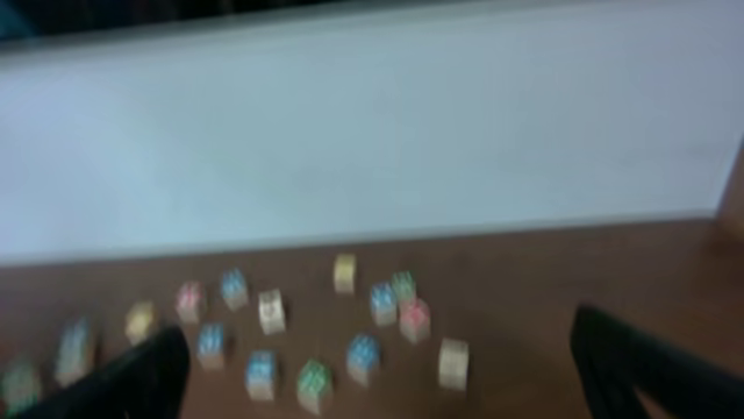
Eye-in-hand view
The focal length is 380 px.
Before I go further, how long is the blue-edged cube near (363, 356)? In cm, please. Answer: The maximum extent of the blue-edged cube near (363, 356) is roughly 5.6 cm.
